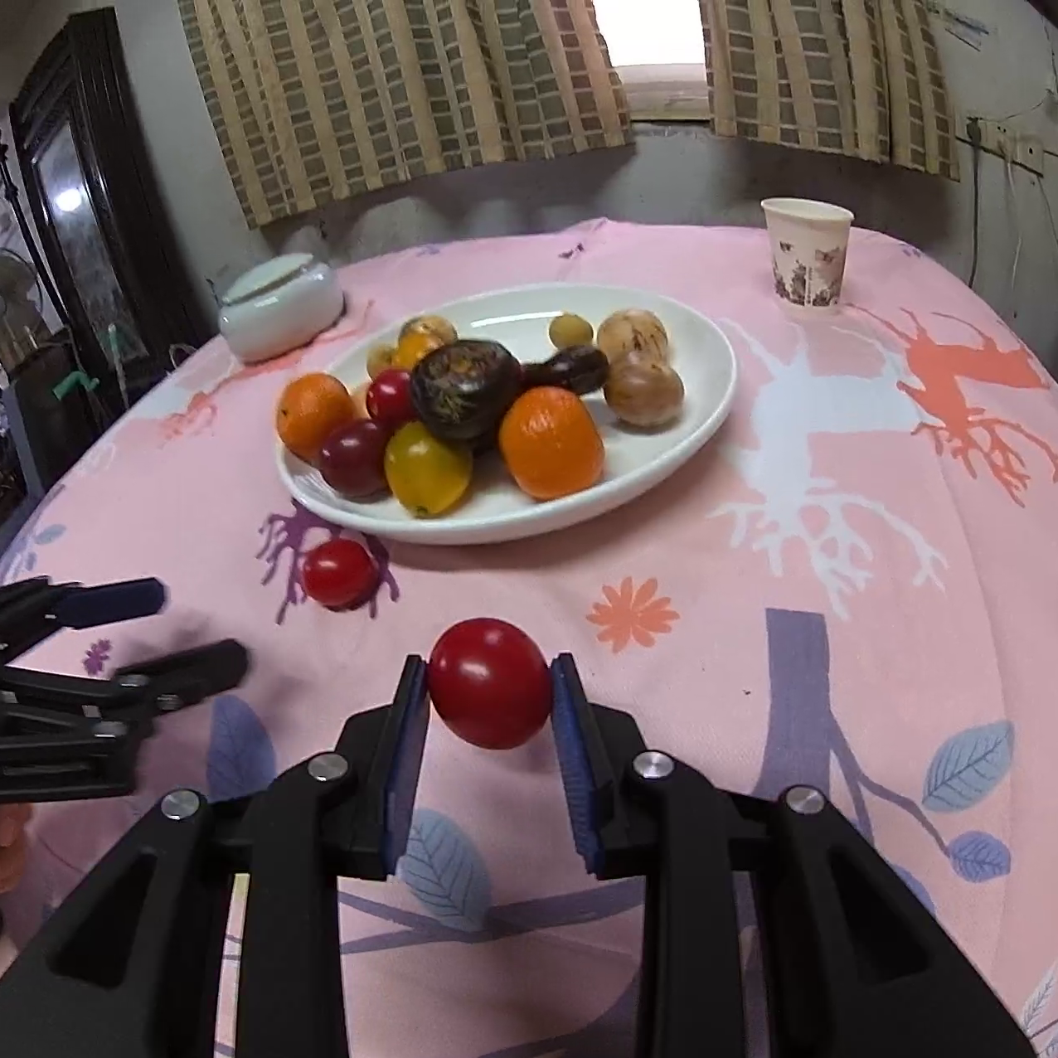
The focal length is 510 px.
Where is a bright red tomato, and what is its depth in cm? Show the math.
Position in the image: (487, 679)
Opposite edges: (428, 683), (550, 683)
Span in the image = 550 − 428 = 122 px
True span ≈ 2.8 cm
Distance from the camera = focal length × true span ÷ span in the image = 510 × 2.8 ÷ 122 = 11.7 cm
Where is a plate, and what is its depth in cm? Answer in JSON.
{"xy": [506, 521], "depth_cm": 17.8}
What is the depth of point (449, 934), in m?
0.117
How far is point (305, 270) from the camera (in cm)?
44.7
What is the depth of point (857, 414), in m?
0.216
